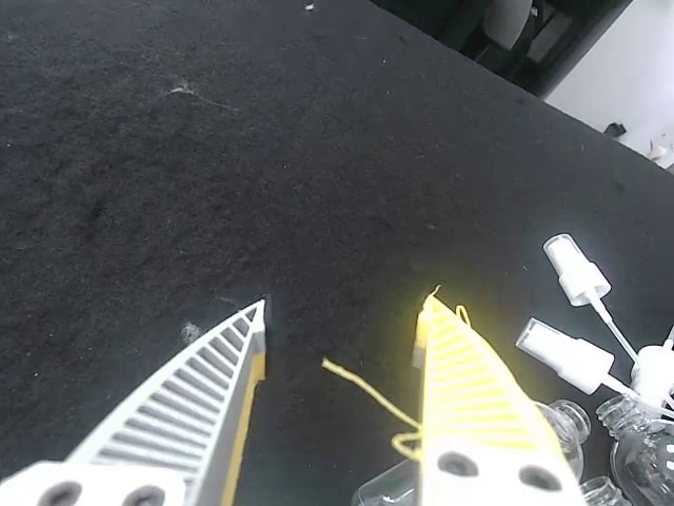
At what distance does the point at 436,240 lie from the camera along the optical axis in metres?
0.281

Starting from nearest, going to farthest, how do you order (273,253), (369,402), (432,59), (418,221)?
(369,402) < (273,253) < (418,221) < (432,59)

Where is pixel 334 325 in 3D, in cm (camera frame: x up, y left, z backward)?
(-3.8, -0.5, -22.7)

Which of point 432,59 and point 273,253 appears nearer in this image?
point 273,253

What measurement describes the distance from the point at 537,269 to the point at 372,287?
11.6 centimetres

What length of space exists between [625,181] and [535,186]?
3.96 inches

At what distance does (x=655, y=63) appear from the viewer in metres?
1.537

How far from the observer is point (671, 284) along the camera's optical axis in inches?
13.00

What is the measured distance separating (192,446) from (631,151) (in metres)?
0.464

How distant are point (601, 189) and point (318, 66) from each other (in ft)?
0.773

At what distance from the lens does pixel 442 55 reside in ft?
1.365

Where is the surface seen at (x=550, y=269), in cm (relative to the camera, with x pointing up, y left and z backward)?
(-1.5, -14.0, -29.8)

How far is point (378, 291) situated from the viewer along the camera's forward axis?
0.808 feet

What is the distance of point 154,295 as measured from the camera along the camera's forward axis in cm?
20.8

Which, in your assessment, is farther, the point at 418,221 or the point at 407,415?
the point at 418,221

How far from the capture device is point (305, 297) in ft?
0.757

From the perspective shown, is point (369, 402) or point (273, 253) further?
point (273, 253)

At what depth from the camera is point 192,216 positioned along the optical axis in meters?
0.237

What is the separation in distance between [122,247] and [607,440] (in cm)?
25.1

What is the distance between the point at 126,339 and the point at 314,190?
0.424 ft

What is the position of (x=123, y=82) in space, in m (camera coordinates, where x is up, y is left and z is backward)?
(0.092, 0.114, -0.274)

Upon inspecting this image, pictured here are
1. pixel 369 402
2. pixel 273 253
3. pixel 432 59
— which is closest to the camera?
pixel 369 402

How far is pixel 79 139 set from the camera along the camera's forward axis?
0.242 m
